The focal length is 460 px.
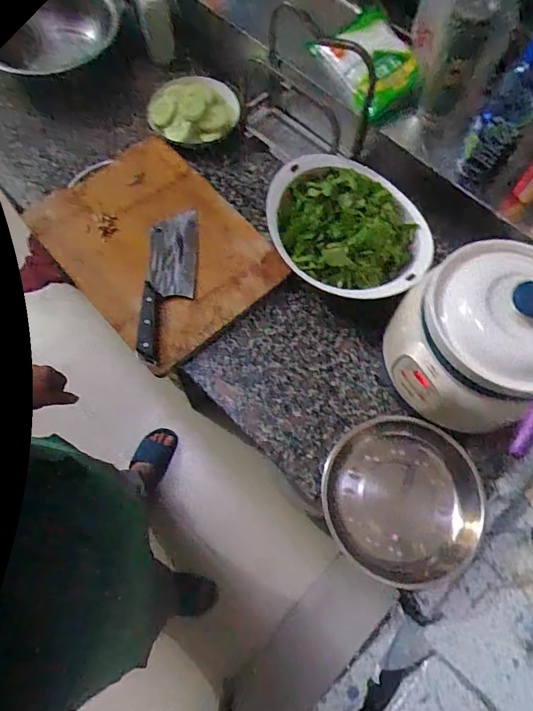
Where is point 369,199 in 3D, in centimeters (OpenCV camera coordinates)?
(16.2, -24.6, 72.0)

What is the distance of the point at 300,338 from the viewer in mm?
759

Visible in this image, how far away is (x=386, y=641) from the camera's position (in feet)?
2.055

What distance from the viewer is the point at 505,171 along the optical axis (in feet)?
2.306

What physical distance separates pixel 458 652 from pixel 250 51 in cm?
101.0

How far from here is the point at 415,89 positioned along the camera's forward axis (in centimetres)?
72.5

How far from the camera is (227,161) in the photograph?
873 millimetres

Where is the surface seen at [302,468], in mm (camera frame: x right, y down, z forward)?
(55, 171, 692)

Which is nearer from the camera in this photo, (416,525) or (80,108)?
(416,525)

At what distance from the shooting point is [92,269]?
2.436ft

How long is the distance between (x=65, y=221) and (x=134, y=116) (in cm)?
26.9

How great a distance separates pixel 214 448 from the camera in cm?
138.8

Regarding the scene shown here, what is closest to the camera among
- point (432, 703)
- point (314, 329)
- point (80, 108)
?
point (432, 703)

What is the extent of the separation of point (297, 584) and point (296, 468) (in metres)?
0.761

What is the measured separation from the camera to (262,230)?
32.59 inches

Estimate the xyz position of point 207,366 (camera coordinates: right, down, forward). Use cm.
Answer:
(-9.4, 1.7, 72.7)

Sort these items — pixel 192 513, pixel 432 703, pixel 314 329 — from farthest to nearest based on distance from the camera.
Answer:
pixel 192 513, pixel 314 329, pixel 432 703

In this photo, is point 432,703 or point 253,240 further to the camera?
point 253,240

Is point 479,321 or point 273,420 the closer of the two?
point 479,321

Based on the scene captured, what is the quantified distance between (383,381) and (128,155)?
2.029 feet

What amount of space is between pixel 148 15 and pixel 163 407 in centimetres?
97.5

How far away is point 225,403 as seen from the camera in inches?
28.14

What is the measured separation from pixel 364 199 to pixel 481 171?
7.60 inches
